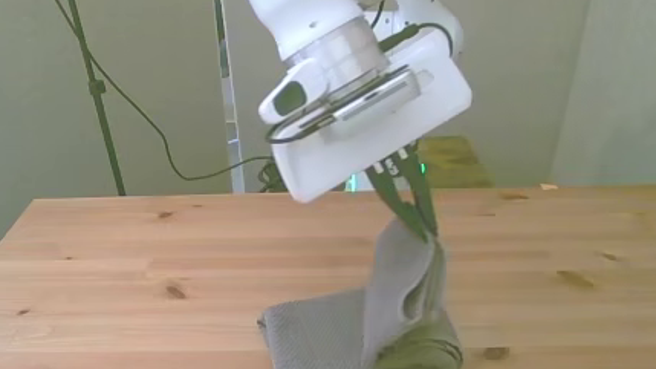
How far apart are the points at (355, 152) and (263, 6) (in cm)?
15.5
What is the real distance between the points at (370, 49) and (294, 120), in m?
0.092
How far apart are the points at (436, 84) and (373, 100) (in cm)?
6.1
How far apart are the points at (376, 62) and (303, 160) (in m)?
0.111
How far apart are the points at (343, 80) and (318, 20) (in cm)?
5.5
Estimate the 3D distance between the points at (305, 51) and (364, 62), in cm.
5.4
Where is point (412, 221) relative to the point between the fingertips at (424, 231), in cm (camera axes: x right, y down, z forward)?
-1.5, -1.1, -1.5
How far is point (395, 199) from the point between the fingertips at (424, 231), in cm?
5.1
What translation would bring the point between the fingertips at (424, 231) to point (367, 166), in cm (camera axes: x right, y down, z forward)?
-6.1, -6.3, -3.2
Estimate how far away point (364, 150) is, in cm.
57.8
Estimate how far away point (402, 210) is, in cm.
60.2
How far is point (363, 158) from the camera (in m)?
0.580
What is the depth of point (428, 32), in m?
0.576
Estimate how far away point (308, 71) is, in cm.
53.8
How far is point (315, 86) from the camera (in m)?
0.542
